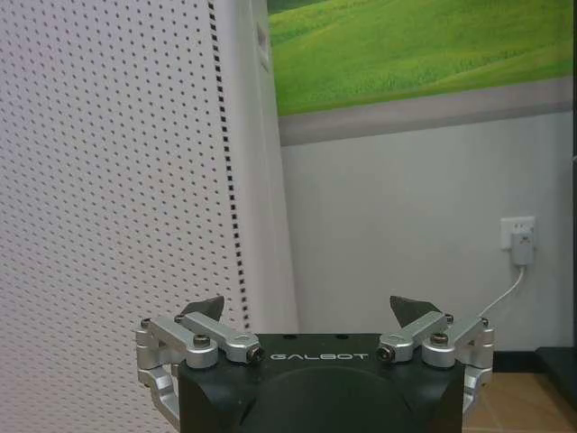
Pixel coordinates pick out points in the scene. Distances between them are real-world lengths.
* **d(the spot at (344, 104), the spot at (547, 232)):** 0.64 m.
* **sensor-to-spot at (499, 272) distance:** 0.97 m.
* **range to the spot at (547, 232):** 0.93 m.
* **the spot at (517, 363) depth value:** 0.99 m.
